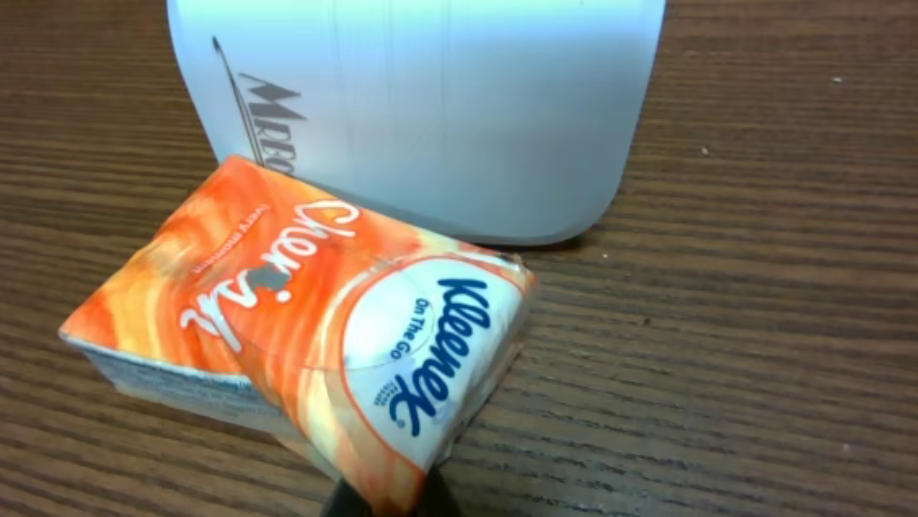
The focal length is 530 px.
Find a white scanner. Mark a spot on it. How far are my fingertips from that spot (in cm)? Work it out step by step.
Where the fingertips would meet: at (390, 485), depth ≈ 9.5 cm
White scanner: at (449, 108), depth ≈ 9.9 cm
Forward = object depth − fingertip depth = 9.9 − 9.5 = 0.4 cm
Right of the fingertips ≈ 1.1 cm
Down from the fingertips ≈ -6.9 cm
Straight-line distance = √(forward² + right² + down²) = √(0.4² + 1.1² + (-6.9)²) = 7.0 cm
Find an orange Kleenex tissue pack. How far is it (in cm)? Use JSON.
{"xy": [300, 318], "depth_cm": 8.4}
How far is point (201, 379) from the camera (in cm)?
8.7
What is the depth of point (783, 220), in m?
0.120
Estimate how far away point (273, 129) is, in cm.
11.2
